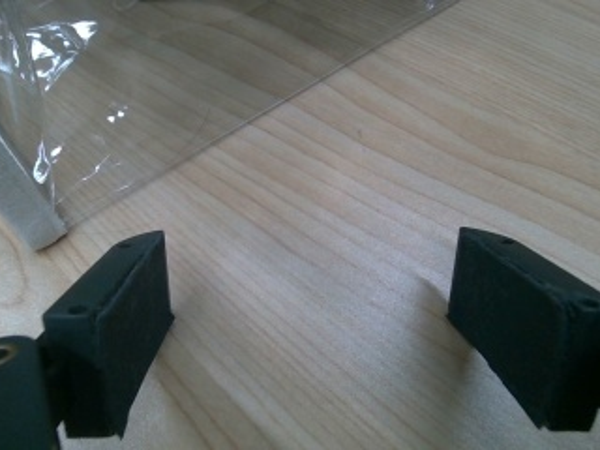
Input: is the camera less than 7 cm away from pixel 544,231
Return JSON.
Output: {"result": false}
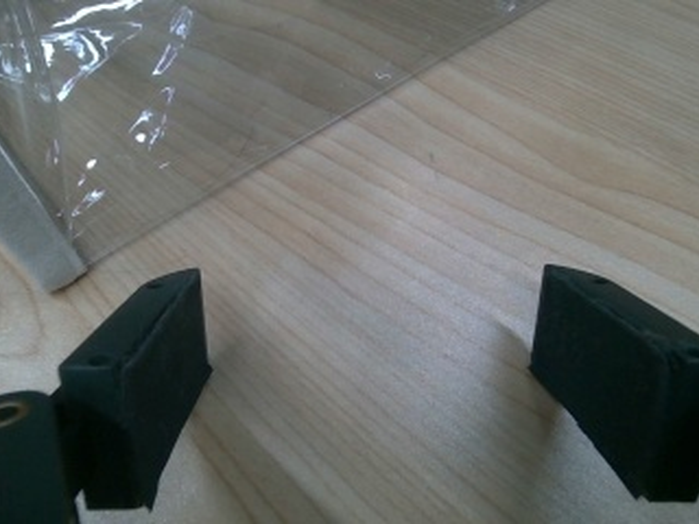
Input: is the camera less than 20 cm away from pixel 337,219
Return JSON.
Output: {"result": true}
